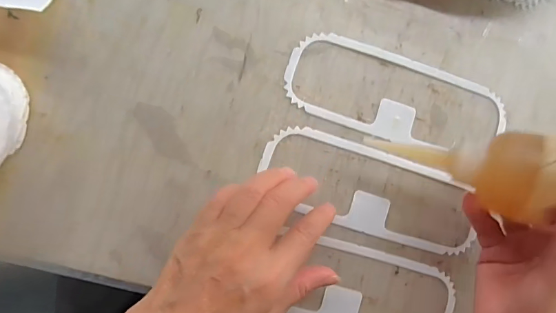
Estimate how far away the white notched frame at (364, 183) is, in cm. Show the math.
Opposite edges: (262, 154), (474, 234)
Physical size ≈ 19.0 cm
Size in the image = sqrt((474 - 262)^2 + (234 - 154)^2) = 227 px
Focal length ≈ 390 px
Depth = focal length * physical size / size in the image = 390 * 19.0 / 227 = 32.6 cm
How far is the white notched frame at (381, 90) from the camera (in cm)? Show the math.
Opposite edges: (288, 58), (504, 130)
Physical size ≈ 19.0 cm
Size in the image = sqrt((504 - 288)^2 + (130 - 58)^2) = 228 px
Depth = focal length * physical size / size in the image = 390 * 19.0 / 228 = 32.5 cm
